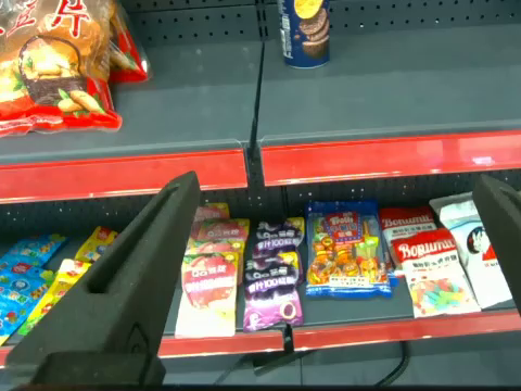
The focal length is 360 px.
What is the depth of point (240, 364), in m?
0.98
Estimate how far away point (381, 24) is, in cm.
57.5
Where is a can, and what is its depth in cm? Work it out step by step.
Position in the image: (314, 32)
Opposite edges: (281, 34), (328, 34)
Size in pixels = 328 − 281 = 47 px
Physical size ≈ 6.2 cm
Depth = focal length × physical size ÷ size in pixels = 360 × 6.2 ÷ 47 = 47.5 cm
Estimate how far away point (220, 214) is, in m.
0.85
